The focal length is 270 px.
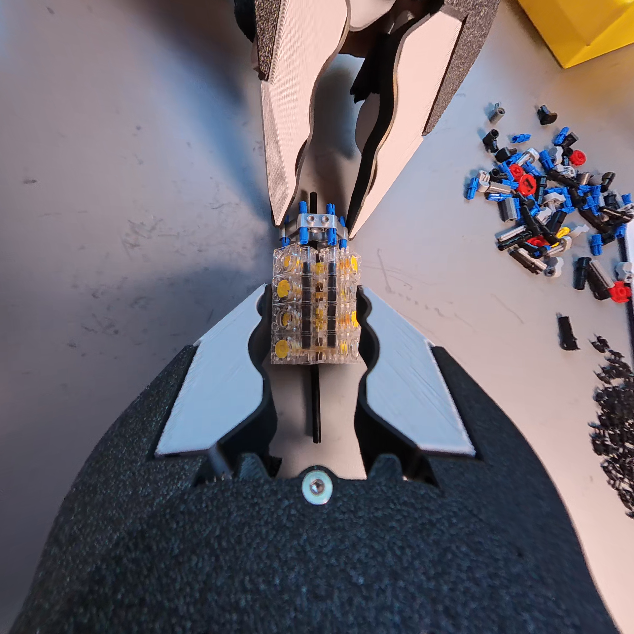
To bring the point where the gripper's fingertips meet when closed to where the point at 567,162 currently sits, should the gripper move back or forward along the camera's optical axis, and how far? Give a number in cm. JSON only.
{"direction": "forward", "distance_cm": 5.8}

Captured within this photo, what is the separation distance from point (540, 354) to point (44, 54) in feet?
1.237

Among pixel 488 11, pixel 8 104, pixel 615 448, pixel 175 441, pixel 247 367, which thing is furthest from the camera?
pixel 615 448

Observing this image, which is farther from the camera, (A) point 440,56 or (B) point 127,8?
(B) point 127,8

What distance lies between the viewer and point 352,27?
0.127 meters

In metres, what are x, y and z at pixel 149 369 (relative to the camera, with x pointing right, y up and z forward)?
(-0.092, -0.029, 0.147)

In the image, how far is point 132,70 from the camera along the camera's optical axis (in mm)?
174

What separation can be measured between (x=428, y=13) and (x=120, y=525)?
196mm

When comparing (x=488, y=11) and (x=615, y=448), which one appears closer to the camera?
(x=488, y=11)

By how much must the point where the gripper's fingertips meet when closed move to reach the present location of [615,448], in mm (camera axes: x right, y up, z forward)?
(201, -103, 26)

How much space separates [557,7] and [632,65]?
10.9cm

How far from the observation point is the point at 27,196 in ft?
0.497

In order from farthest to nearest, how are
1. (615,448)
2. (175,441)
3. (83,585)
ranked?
1. (615,448)
2. (175,441)
3. (83,585)

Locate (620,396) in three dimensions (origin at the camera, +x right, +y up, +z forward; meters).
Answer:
(0.210, -0.055, 0.184)

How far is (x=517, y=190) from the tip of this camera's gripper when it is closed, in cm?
18.0

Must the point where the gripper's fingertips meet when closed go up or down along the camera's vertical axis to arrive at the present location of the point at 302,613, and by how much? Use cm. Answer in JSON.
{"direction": "down", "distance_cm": 5.7}

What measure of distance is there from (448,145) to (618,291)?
16.8 cm

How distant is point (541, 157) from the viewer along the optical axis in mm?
210

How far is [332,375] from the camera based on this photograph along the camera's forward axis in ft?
0.528

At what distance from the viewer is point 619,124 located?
0.234 metres

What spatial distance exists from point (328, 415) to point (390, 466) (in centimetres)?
10.2

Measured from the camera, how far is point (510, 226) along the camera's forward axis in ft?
0.651

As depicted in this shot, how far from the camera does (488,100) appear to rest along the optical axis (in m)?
0.216

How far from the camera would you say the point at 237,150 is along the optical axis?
0.176 metres

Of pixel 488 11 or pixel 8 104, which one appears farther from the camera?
pixel 8 104

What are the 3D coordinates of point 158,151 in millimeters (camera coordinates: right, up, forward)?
(-100, 105, 168)

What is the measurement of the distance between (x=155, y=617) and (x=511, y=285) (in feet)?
0.759
